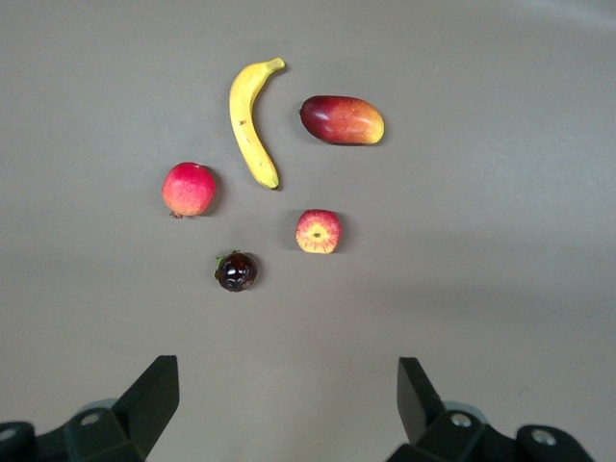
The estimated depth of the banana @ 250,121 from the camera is 548 mm.
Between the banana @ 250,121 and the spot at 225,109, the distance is 60 mm.
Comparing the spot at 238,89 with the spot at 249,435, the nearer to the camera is the spot at 238,89.
